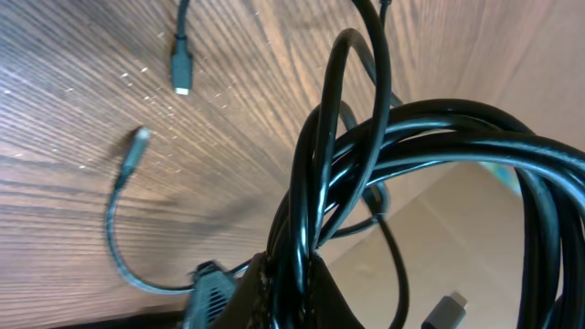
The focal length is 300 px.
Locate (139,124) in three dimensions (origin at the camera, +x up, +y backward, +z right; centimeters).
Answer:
(2.6, -19.3, -10.1)

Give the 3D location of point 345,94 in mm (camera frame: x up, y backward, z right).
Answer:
(72, -305, 54)

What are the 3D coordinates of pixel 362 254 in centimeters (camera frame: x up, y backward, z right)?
(-29.2, -96.7, 22.5)

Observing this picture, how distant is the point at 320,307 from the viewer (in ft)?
0.203

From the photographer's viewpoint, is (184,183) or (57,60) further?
(184,183)

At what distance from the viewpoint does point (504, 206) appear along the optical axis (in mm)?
871

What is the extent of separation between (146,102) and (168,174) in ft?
0.244

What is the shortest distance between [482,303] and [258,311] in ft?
3.231

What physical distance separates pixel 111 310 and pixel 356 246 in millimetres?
766

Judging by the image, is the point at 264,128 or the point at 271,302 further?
the point at 264,128

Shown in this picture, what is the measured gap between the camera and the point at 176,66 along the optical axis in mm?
177

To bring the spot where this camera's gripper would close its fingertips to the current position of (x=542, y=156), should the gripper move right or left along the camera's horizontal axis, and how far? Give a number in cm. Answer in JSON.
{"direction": "right", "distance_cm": 7.1}

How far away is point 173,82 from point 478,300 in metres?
0.965

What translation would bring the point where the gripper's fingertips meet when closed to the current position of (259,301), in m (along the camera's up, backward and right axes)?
(0.004, 0.031, -0.006)

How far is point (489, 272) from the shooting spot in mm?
830

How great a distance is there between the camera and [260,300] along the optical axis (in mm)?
65

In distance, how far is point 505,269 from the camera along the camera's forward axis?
2.689ft

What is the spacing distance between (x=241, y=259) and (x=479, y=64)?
47.6 centimetres

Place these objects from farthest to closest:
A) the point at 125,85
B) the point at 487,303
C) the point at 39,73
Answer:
the point at 487,303
the point at 125,85
the point at 39,73

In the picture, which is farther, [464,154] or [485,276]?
[485,276]

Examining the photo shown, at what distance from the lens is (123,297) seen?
352 mm

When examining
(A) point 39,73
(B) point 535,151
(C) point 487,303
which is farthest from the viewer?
(C) point 487,303

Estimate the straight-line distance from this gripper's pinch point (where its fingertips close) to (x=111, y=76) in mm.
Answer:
145

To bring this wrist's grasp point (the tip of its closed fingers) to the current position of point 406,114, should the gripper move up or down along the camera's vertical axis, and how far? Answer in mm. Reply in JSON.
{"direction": "up", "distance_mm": 49}

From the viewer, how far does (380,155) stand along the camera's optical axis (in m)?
0.090

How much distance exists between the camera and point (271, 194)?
369mm
